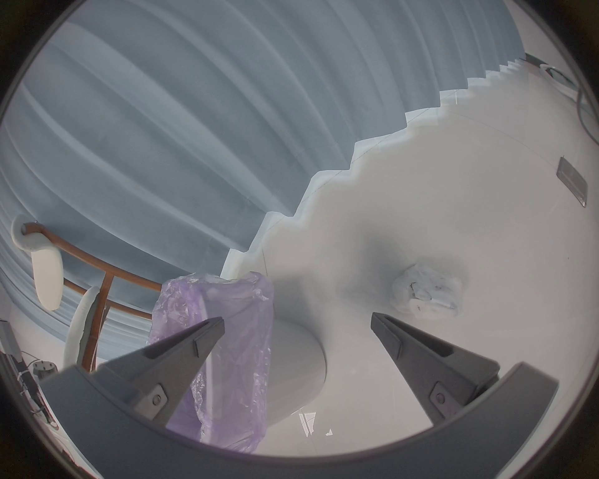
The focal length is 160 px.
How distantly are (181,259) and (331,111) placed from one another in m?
0.614

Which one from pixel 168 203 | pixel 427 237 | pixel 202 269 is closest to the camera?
pixel 427 237

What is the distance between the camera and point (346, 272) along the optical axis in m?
0.326

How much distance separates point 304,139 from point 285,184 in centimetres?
13.2

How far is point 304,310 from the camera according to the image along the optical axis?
338 millimetres

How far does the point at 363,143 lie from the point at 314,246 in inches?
14.76

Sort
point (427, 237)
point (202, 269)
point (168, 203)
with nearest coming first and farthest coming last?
point (427, 237) → point (168, 203) → point (202, 269)

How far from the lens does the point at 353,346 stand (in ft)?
0.807

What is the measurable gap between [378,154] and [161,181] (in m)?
0.601

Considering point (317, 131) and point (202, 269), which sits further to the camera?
point (202, 269)

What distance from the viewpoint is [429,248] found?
0.246 m

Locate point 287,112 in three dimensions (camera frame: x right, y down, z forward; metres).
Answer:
(-0.027, -0.308, 0.330)

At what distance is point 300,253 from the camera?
1.392 feet

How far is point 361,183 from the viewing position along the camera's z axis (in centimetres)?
41.4

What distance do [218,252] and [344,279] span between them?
44.4cm

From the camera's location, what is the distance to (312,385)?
21.4 cm

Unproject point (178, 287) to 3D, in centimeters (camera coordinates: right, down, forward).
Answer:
(-13.8, 5.4, 15.4)

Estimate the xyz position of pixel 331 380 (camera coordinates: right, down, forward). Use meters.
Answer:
(0.060, 0.255, 0.232)

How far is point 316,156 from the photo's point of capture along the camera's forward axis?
43.2cm

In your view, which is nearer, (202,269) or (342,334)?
(342,334)

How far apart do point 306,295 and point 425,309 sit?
0.799 feet

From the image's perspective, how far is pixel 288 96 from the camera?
0.290 metres
